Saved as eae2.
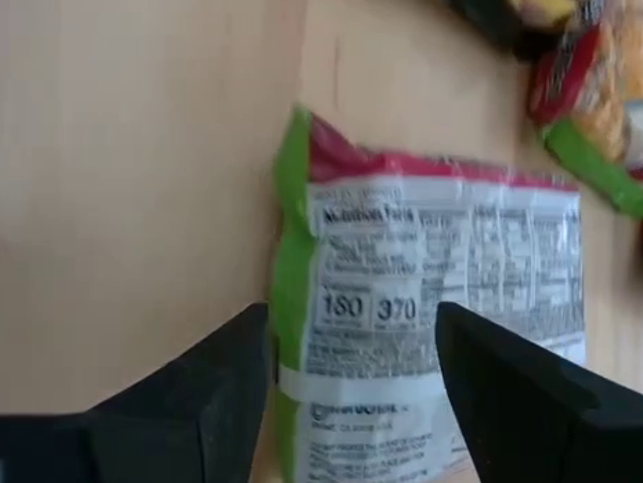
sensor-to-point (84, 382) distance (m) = 0.112
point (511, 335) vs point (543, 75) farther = point (543, 75)
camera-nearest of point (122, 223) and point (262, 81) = point (122, 223)
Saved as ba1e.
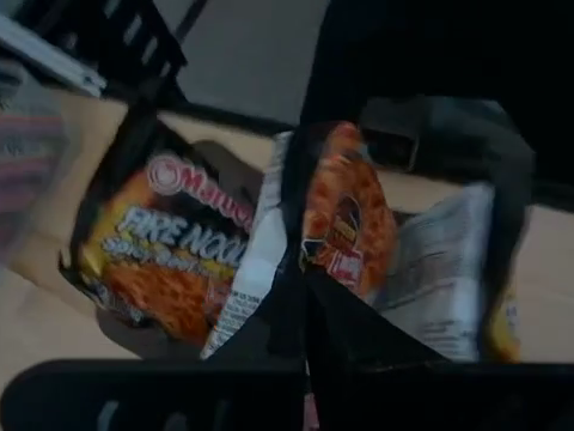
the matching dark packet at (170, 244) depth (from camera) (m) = 0.226
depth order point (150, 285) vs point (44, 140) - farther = point (44, 140)
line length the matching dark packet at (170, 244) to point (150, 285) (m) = 0.026
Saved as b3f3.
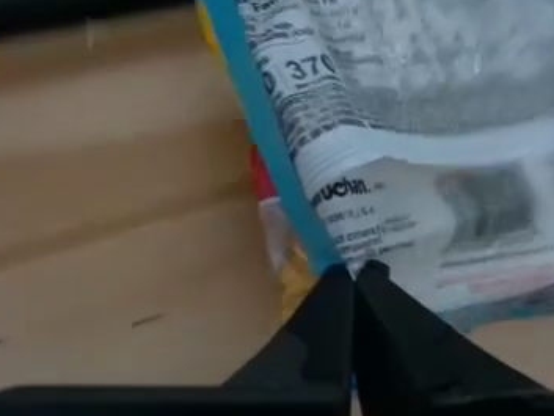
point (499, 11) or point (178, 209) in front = point (178, 209)
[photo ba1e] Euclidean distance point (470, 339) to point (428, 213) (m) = 0.066
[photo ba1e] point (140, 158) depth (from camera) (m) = 0.218
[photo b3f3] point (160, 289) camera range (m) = 0.141
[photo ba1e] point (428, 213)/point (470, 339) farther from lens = point (428, 213)
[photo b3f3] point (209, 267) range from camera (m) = 0.145
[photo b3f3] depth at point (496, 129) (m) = 0.156
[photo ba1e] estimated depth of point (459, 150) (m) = 0.273
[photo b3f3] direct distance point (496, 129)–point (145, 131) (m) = 0.108
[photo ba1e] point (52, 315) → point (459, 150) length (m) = 0.353
